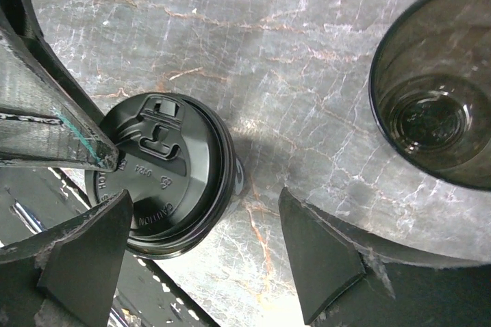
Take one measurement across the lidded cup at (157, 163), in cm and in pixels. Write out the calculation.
Real span ~ 8.9 cm
Opposite edges: (110, 111), (214, 225)
Apparent span = sqrt((214 - 110)**2 + (225 - 111)**2) = 154 px
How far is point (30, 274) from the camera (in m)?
0.06
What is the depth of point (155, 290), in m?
0.27
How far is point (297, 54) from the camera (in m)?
0.23
